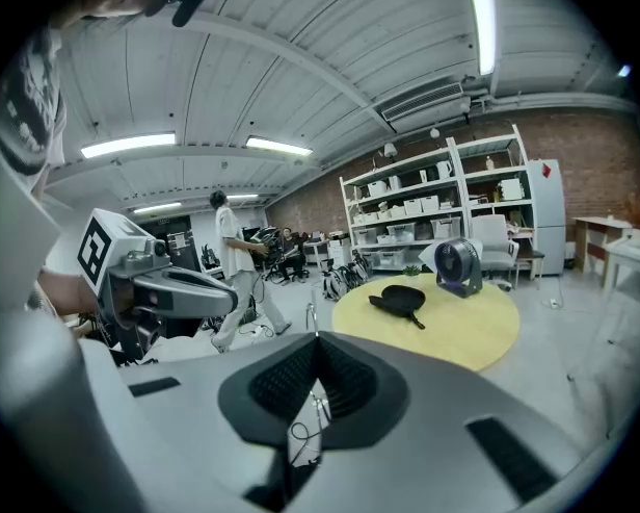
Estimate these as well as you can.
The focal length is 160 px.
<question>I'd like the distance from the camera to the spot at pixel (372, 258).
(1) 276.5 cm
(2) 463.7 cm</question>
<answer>1</answer>
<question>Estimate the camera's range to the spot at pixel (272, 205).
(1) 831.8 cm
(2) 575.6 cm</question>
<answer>2</answer>
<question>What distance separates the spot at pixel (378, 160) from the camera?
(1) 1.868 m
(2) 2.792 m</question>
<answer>2</answer>
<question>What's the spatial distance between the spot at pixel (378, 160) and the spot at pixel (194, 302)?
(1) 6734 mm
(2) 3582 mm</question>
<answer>2</answer>
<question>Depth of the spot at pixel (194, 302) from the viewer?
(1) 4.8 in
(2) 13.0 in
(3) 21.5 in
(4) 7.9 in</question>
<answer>1</answer>
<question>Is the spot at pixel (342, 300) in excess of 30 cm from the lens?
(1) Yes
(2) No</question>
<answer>1</answer>
